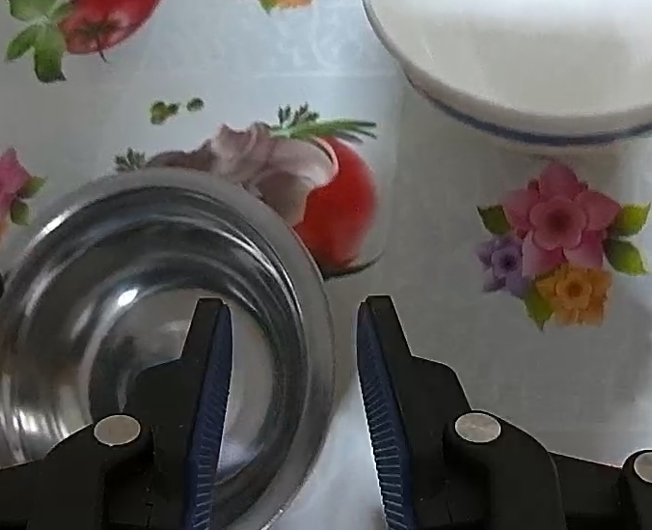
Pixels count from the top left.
(1) Depth to pixel [357, 426], please.
[A] 29.5cm
[B] 48.0cm
[C] 18.2cm
Solution: C
(2) Pixel [425, 346] — depth?
[A] 29.4cm
[B] 18.5cm
Solution: B
(3) what is distance of pixel [26, 68] to the camera
[A] 43.4cm
[B] 28.0cm
Solution: B
(4) Range to pixel [474, 331]?
[A] 38.5cm
[B] 18.3cm
Solution: B
(5) what's the real distance pixel [553, 32] to pixel [357, 426]
[A] 14.2cm
[B] 7.8cm
Solution: A
(6) Not the pixel distance, the real one: how far is pixel [221, 381] from pixel [474, 331]?
[A] 20.7cm
[B] 10.2cm
[C] 14.5cm
[D] 7.1cm
Solution: B
(7) What distance separates pixel [200, 125] from the camera?
[A] 39.6cm
[B] 23.6cm
Solution: B
